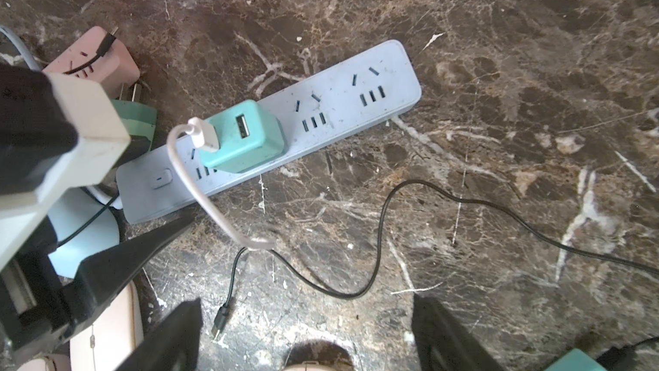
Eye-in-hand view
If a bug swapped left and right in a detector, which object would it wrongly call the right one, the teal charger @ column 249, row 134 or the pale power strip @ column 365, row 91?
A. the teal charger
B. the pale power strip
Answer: A
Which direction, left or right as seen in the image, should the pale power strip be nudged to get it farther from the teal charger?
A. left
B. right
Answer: B
